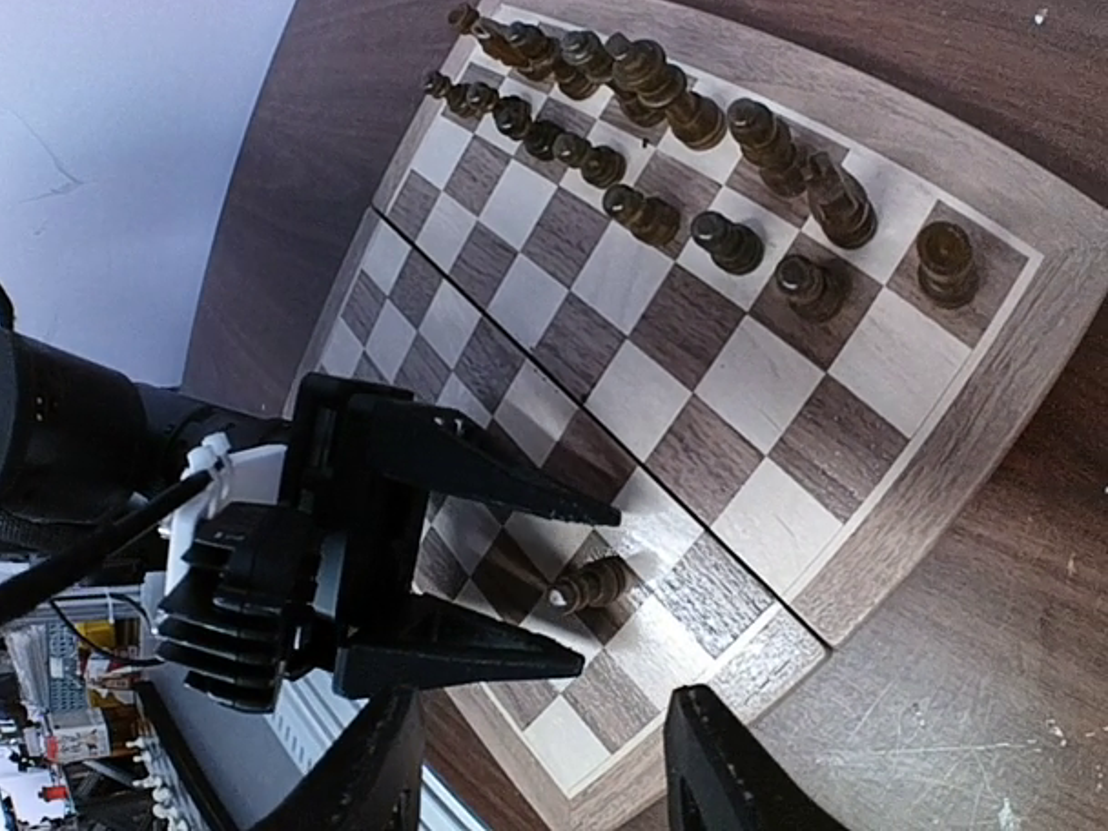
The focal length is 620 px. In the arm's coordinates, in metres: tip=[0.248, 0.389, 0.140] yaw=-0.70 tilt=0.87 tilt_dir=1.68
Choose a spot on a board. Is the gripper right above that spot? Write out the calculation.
Board: pixel (786, 461)
Where the gripper would land: (764, 606)
Offset right in the image ~ 0.008 m
Offset up in the image ~ 0.042 m
Image right, in the arm's axes = (cos(yaw), sin(yaw)) = (cos(-0.70), sin(-0.70)) = (0.765, -0.644)
Image up, in the arm's axes = (-sin(yaw), cos(yaw)) = (0.644, 0.765)
Move = offset right * image right + offset up * image up = 0.008 * (0.765, -0.644) + 0.042 * (0.644, 0.765) = (0.033, 0.027) m
New position = tip + move = (0.248, 0.389) + (0.033, 0.027) = (0.281, 0.416) m
Length of the move = sqrt(0.033**2 + 0.027**2) = 0.043 m
Lined up (within 0.02 m)? 0.043 >= 0.02, so no
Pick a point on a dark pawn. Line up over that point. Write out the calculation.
Dark pawn: pixel (733, 246)
Where the gripper would land: (764, 606)
Offset right in the image ~ 0.003 m
Offset up in the image ~ 0.102 m
Image right, in the arm's axes = (cos(yaw), sin(yaw)) = (cos(-0.70), sin(-0.70)) = (0.765, -0.644)
Image up, in the arm's axes = (-sin(yaw), cos(yaw)) = (0.644, 0.765)
Move = offset right * image right + offset up * image up = 0.003 * (0.765, -0.644) + 0.102 * (0.644, 0.765) = (0.068, 0.076) m
New position = tip + move = (0.248, 0.389) + (0.068, 0.076) = (0.316, 0.465) m
Length of the move = sqrt(0.068**2 + 0.076**2) = 0.102 m
Lined up before moving (within 0.02 m)? 0.102 >= 0.02, so no
